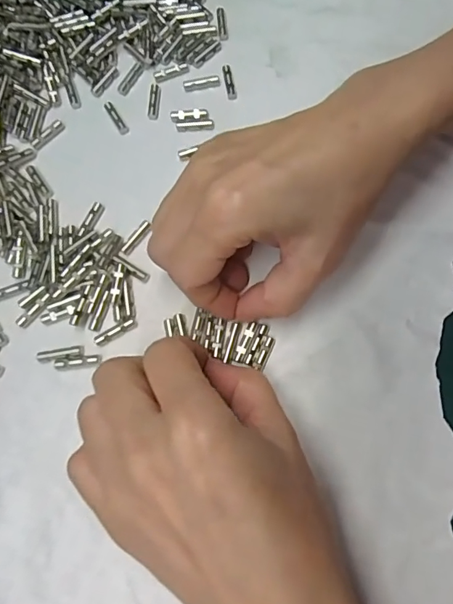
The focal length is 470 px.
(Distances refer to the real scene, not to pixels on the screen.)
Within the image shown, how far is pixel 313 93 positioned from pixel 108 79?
11.6 centimetres

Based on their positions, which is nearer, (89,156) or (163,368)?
(163,368)

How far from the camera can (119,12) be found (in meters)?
0.275

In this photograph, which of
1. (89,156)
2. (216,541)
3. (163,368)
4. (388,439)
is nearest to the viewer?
(216,541)

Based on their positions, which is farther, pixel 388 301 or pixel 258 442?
pixel 388 301

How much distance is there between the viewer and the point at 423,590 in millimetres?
189

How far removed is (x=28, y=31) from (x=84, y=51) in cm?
3.4

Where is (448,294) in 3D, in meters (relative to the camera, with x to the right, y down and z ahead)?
(0.108, -0.003, 0.216)

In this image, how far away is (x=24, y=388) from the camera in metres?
0.232

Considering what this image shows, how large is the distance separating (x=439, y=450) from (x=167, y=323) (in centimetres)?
13.5

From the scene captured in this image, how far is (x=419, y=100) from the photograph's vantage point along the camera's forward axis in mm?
176

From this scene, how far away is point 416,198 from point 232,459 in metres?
0.162

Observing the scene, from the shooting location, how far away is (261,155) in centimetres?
17.6

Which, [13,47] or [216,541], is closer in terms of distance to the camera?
[216,541]

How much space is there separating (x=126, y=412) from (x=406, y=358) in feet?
0.414

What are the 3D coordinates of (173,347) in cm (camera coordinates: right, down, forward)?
(-1.8, 1.7, 18.0)

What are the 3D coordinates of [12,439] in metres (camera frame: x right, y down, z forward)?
(-0.094, 0.061, 0.227)

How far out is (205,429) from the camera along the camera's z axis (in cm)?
15.6

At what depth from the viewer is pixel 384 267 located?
224mm

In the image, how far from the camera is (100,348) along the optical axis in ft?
0.761

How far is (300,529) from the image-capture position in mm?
156

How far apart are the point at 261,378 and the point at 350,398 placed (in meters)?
0.044

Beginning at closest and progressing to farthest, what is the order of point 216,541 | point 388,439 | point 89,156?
point 216,541, point 388,439, point 89,156
